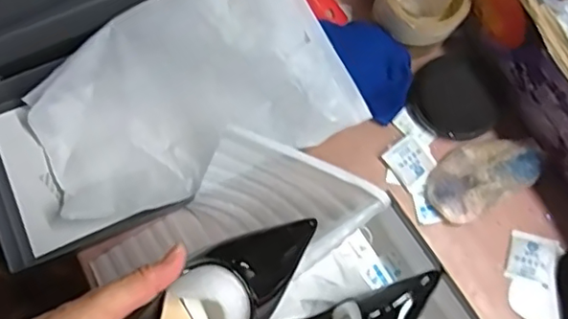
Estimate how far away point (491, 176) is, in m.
0.593
